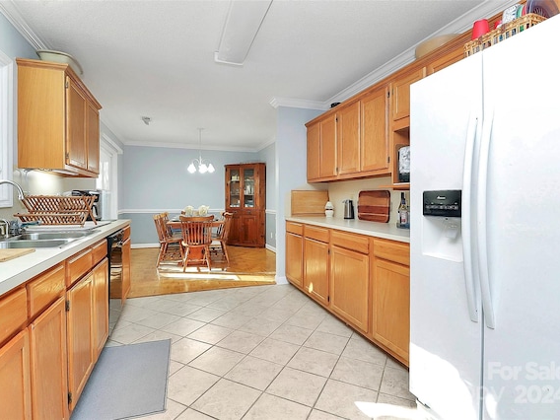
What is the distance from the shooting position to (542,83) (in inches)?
38.8

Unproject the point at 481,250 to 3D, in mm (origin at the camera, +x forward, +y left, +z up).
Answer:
(1108, -761, -154)

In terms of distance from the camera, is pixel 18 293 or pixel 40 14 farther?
pixel 40 14

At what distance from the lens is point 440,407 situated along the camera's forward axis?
134 cm

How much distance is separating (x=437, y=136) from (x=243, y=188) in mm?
5757

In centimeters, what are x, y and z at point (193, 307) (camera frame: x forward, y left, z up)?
(305, 92, -103)

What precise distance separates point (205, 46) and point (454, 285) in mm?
2557

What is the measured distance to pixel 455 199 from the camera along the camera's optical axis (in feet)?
4.18

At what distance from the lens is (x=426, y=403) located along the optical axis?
1408 mm

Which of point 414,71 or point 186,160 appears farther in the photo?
point 186,160

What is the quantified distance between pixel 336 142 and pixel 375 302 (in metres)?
1.82

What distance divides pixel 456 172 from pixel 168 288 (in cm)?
344

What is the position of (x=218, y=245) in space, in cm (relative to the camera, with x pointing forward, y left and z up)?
(570, 123, -69)

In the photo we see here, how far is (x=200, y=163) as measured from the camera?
5966 millimetres

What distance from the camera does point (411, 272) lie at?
1.53 metres

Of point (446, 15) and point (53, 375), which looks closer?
point (53, 375)

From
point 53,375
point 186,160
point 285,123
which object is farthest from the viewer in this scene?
point 186,160

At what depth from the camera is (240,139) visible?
6.34m

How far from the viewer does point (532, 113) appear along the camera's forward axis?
101 cm

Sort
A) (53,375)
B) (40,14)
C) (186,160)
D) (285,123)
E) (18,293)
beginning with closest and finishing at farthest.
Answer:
(18,293)
(53,375)
(40,14)
(285,123)
(186,160)

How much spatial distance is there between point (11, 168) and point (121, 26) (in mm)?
1325

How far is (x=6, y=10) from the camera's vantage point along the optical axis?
75.2 inches

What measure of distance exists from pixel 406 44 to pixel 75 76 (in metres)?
2.79
